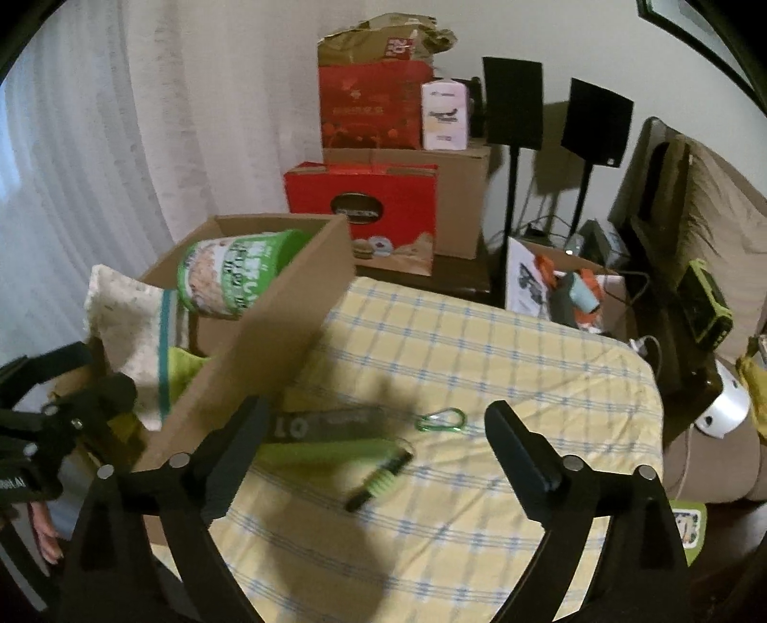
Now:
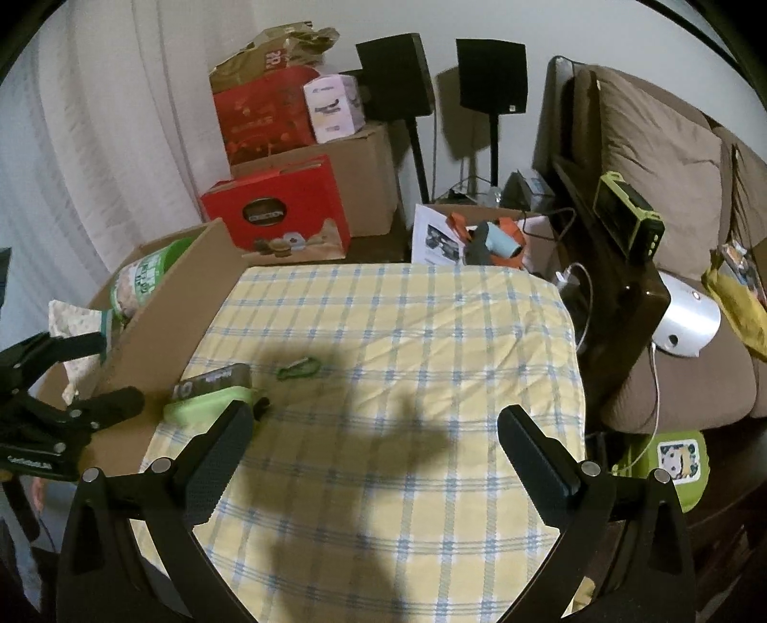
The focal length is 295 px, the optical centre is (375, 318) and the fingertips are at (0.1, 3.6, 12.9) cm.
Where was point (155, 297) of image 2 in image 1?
[268, 304]
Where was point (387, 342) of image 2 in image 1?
[531, 405]
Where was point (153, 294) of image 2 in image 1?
[264, 297]
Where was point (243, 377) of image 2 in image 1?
[382, 426]
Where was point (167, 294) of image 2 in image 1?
[282, 302]
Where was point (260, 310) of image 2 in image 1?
[382, 336]
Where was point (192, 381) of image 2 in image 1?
[305, 417]
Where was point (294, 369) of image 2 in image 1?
[437, 421]
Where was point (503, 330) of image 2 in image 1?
[619, 407]
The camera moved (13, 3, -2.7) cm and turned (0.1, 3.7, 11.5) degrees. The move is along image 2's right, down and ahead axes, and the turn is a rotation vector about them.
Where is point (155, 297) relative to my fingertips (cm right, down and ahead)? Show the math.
Same point in image 1: (268, 304)
Lens distortion: too large to triangulate
Depth: about 24.4 cm
Right of the camera: about -22.9 cm
Down from the camera: about -2.2 cm
Offset = (right, down, depth) - fingertips = (-22.9, -2.2, 24.4) - (0.1, 3.6, 12.9) = (-23.0, -5.8, 11.5) cm
Between the fingers? no
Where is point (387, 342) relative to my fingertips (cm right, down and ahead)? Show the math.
Same point in image 1: (531, 405)
Lens distortion: too large to triangulate
Depth: about 27.4 cm
Right of the camera = (x - centre x) * depth / focal length = (387 - 375) * 27.4 / 295 = 1.1 cm
Down from the camera = (y - centre y) * depth / focal length = (342 - 318) * 27.4 / 295 = 2.2 cm
Offset = (right, down, depth) - fingertips = (1.1, 2.2, 27.4) - (0.1, 3.6, 12.9) = (1.0, -1.4, 14.5) cm
Between the fingers? no
